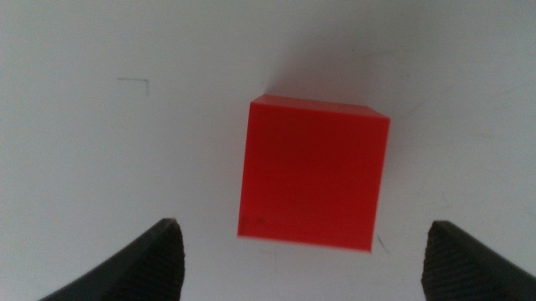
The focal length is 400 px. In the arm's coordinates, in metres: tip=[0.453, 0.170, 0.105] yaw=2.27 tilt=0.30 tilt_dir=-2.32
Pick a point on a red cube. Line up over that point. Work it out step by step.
Red cube: pixel (316, 140)
Spot straight below the gripper: (300, 230)
Offset right in the picture ~ 0.005 m
Offset up in the picture ~ 0.032 m
Picture right, in the arm's axes = (cos(yaw), sin(yaw)) = (cos(2.27), sin(2.27)) = (-0.644, 0.765)
Picture up, in the arm's axes = (-sin(yaw), cos(yaw)) = (-0.765, -0.644)
Move = offset right * picture right + offset up * picture up = 0.005 * (-0.644, 0.765) + 0.032 * (-0.765, -0.644) = (-0.028, -0.017) m
Goal = tip + move = (0.453, 0.170) + (-0.028, -0.017) = (0.425, 0.153) m
Length of the move = sqrt((-0.028)**2 + (-0.017)**2) = 0.033 m
Already lined up (within 0.02 m)? 0.033 >= 0.02, so no
